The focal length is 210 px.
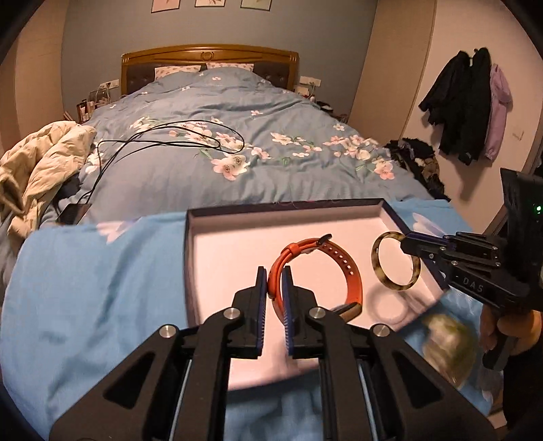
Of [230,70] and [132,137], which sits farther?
[230,70]

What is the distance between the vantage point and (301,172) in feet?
2.004

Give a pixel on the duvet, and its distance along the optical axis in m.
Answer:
(210, 112), 0.802 m

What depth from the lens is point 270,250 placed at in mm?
238

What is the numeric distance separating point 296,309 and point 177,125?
683 millimetres

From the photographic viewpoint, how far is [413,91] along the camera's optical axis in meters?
1.324

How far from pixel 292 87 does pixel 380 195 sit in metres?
1.864

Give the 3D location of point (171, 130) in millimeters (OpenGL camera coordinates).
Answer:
(-300, 263, -526)

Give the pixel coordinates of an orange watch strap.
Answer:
(343, 268)

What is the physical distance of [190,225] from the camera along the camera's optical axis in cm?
22.9

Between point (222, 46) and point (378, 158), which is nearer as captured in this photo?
point (378, 158)

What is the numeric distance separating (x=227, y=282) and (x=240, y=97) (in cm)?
114.5

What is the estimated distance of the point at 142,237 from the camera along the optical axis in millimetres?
213

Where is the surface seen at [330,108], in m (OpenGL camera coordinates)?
(0.655, 1.263, -2.066)

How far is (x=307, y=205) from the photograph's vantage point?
0.272 m

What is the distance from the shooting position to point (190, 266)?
194mm

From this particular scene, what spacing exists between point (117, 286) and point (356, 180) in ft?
2.222

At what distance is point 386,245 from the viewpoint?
275 mm

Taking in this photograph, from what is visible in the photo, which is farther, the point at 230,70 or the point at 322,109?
the point at 322,109
